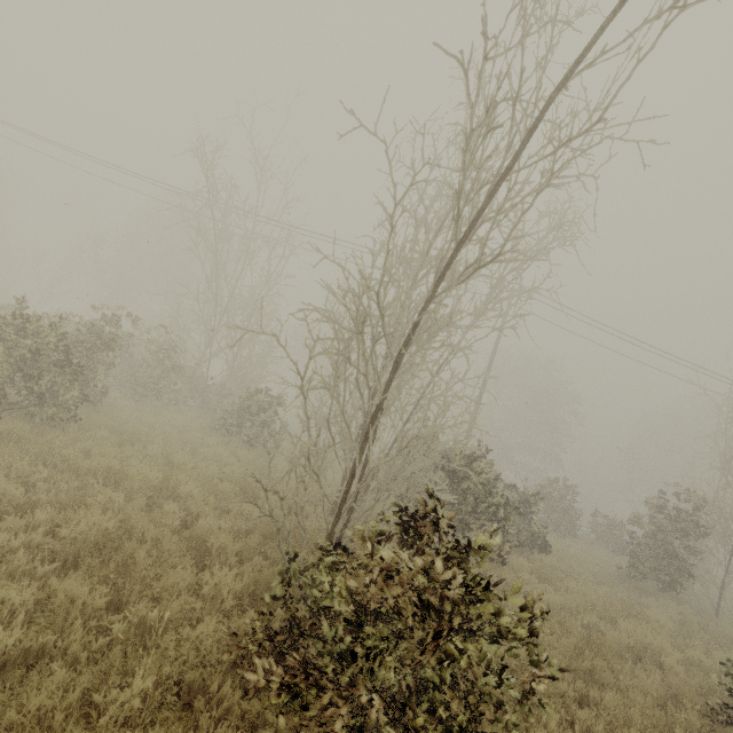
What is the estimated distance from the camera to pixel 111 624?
400cm

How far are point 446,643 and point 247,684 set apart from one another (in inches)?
91.4

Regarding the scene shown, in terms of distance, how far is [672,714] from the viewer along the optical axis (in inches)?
232

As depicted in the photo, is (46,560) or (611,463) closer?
(46,560)

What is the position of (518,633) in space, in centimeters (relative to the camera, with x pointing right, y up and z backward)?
(97, -171, -235)

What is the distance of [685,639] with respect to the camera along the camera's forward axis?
33.4 ft

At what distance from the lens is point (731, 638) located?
34.4 feet

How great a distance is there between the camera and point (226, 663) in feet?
11.4

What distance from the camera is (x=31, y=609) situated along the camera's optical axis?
151 inches

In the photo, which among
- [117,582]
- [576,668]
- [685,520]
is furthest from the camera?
[685,520]

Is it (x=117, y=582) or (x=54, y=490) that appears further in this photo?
(x=54, y=490)

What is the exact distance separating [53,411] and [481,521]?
11.2 meters

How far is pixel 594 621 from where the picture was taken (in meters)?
8.77

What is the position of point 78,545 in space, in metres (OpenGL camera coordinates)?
(-3.75, -2.33, -4.77)

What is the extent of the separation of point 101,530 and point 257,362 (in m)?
15.1

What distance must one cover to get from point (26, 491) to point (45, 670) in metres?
4.33

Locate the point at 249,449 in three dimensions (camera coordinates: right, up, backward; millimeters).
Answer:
(-4752, -3361, -14836)

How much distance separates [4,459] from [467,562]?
776cm

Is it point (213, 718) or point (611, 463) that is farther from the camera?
point (611, 463)

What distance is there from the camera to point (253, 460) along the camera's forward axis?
42.4ft

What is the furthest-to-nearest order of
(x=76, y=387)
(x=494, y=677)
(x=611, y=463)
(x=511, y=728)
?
(x=611, y=463) → (x=76, y=387) → (x=511, y=728) → (x=494, y=677)
